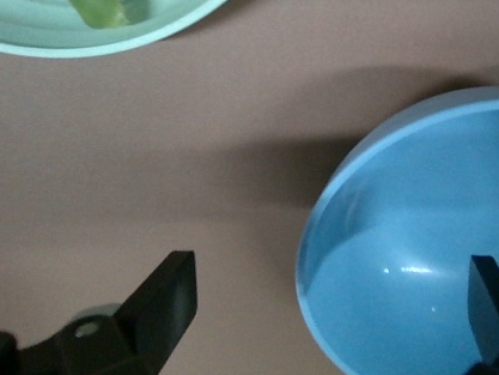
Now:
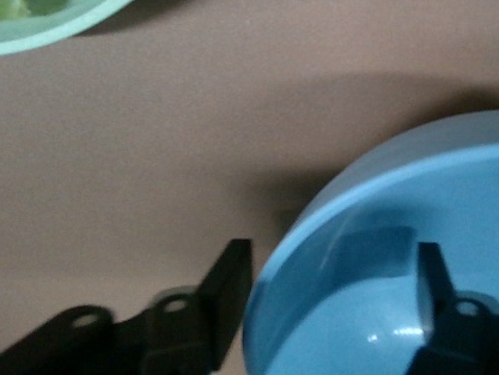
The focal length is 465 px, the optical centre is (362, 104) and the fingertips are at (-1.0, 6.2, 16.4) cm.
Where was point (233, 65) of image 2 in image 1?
[270, 63]
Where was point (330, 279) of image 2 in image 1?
[352, 224]
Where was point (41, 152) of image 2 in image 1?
[103, 139]
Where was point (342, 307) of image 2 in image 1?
[361, 247]
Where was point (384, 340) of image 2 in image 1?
[394, 273]
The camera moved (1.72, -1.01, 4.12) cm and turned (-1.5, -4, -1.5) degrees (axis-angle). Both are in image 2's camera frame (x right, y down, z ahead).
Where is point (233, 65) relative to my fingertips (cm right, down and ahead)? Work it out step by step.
Same point in image 1: (270, 63)
Lens distortion: small
With the camera's turn undone = (270, 63) rotated by (1.5, 4, 1.5) degrees = (304, 49)
Parallax in x = 304 - 233 = 71 px
Pixels from centre = 304 - 362 = -58 px
Depth = (focal length * move right - pixels from centre * move ahead) / parallax = (465 * 1.72 - (-58) * 4.12) / 71 = (799.8 - (-238.96)) / 71 = 1038.76 / 71 = 14.6 cm
Right of the camera = (x - centre x) * depth / focal length = (233 - 362) * 14.6 / 465 = -4.1 cm
Down from the camera = (y - centre y) * depth / focal length = (65 - 104) * 14.6 / 465 = -1.2 cm
Offset = (right, down, depth) - fingertips = (-4.1, -1.2, 14.6) - (-1.0, 6.2, 16.4) = (-3.1, -7.4, -1.8) cm
Between the fingers? no
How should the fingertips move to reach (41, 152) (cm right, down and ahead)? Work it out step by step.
Same point in image 1: (103, 139)
Lens distortion: small
With the camera's turn undone = (103, 139) rotated by (1.5, 4, 1.5) degrees = (144, 120)
Parallax in x = 144 - 41 = 103 px
Pixels from centre = 144 - 362 = -218 px
Depth = (focal length * move right - pixels from centre * move ahead) / parallax = (465 * 1.72 - (-218) * 4.12) / 103 = (799.8 - (-898.16)) / 103 = 1697.96 / 103 = 16.5 cm
Right of the camera = (x - centre x) * depth / focal length = (41 - 362) * 16.5 / 465 = -11.4 cm
Down from the camera = (y - centre y) * depth / focal length = (152 - 104) * 16.5 / 465 = 1.7 cm
Offset = (right, down, depth) - fingertips = (-11.4, 1.7, 16.5) - (-1.0, 6.2, 16.4) = (-10.4, -4.5, 0.1) cm
Between the fingers? no
